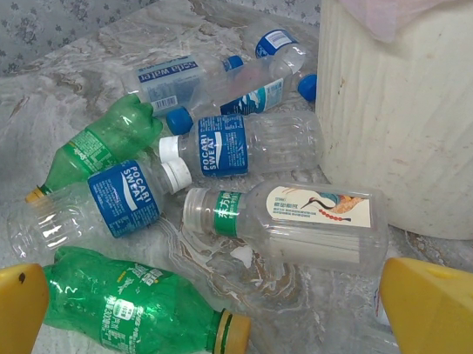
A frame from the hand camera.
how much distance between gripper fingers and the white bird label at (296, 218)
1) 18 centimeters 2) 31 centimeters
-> 1)
